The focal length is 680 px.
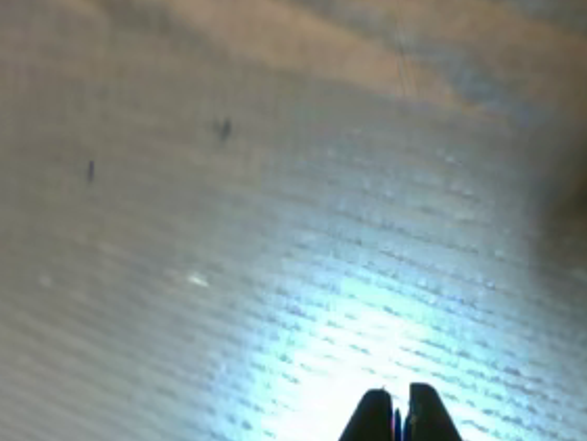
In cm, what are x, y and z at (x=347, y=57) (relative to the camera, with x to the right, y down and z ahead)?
(1.2, -3.4, 14.2)

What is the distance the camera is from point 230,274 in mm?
159

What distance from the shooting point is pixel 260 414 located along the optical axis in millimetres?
160

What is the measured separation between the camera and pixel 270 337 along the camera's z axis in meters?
0.157

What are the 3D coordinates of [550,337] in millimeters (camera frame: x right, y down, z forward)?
(52, 24, 131)

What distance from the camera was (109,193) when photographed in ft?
0.559

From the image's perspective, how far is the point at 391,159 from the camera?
14.1 cm

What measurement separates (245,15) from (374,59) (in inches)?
1.25

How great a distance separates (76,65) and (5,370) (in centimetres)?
8.3

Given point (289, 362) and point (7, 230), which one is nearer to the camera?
point (289, 362)

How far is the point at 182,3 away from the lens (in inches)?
6.16

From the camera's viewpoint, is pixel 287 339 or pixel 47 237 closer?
pixel 287 339

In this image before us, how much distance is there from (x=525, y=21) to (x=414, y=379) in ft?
0.253

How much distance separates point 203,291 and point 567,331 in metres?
0.082

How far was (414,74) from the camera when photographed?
0.448 ft

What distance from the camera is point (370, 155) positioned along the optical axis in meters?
0.142

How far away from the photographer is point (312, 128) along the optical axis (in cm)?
14.7

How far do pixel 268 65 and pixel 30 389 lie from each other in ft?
0.349

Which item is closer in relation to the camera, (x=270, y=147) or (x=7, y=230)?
(x=270, y=147)

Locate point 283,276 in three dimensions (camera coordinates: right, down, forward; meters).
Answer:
(-0.002, 0.013, 0.154)

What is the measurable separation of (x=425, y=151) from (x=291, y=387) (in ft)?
0.202
